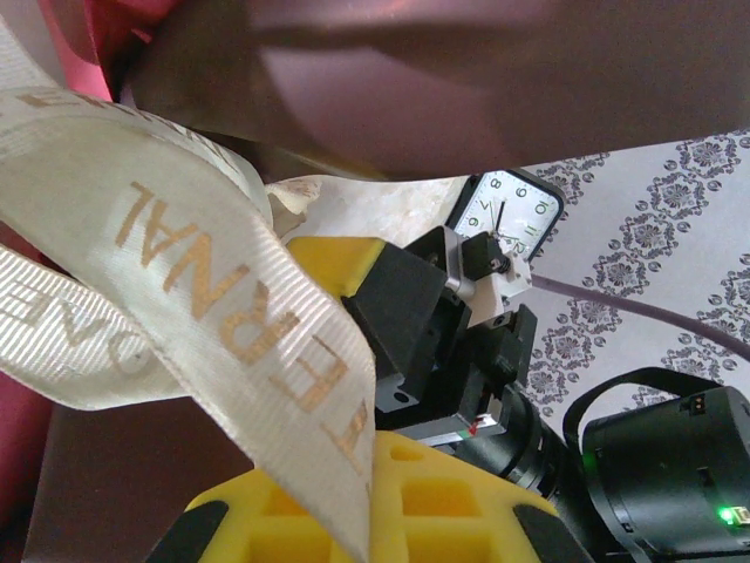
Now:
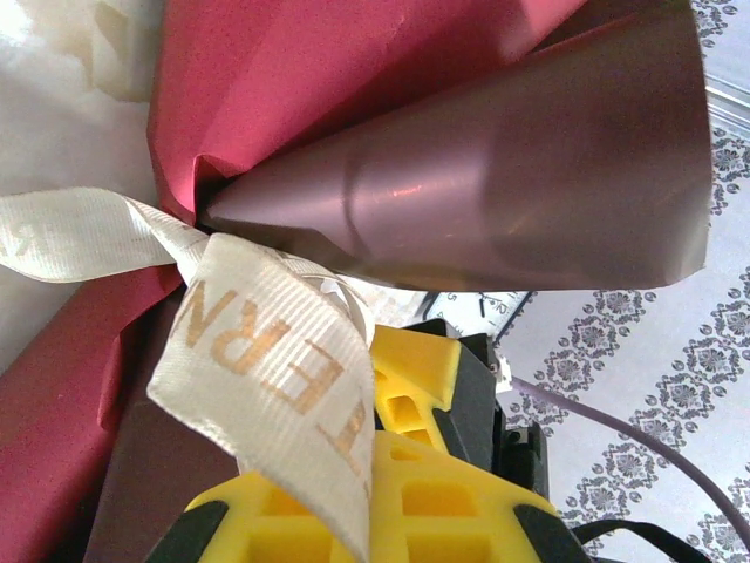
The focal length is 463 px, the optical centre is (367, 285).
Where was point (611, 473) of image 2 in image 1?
hidden
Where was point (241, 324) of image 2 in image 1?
moved
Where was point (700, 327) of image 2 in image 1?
out of view
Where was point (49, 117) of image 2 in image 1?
out of view
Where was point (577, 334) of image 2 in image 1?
[629, 235]
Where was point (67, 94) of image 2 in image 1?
out of view
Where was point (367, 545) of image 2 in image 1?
on the gripper
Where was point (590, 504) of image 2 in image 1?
hidden
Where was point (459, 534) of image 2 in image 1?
on the gripper
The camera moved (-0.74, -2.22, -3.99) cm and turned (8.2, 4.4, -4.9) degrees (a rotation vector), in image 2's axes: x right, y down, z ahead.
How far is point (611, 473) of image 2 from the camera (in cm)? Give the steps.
In image 1: hidden, so can't triangulate
Depth ≈ 63.2 cm
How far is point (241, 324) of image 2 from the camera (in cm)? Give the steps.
In image 1: it moved, so can't triangulate
Depth ≈ 6.4 cm
